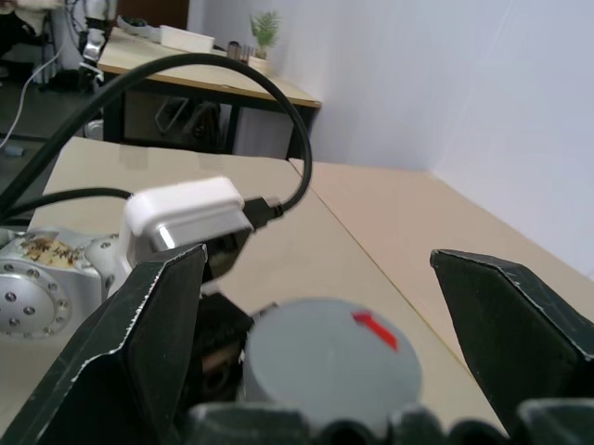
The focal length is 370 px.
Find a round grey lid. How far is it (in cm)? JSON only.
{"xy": [325, 357], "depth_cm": 9.9}
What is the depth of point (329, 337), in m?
0.105
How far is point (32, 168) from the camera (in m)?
0.141
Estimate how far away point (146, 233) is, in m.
0.126
